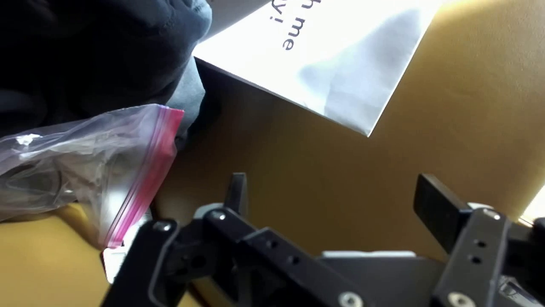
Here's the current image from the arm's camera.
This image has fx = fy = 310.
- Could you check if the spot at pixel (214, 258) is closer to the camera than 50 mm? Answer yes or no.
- no
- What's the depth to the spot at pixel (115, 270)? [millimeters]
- The spot at pixel (115, 270) sits about 445 mm away.
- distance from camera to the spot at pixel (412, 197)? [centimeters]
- The depth is 31.7 cm.
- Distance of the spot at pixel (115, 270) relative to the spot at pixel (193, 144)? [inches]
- ~8.3 in
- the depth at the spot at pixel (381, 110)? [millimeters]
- The camera is 298 mm from the spot at pixel (381, 110).
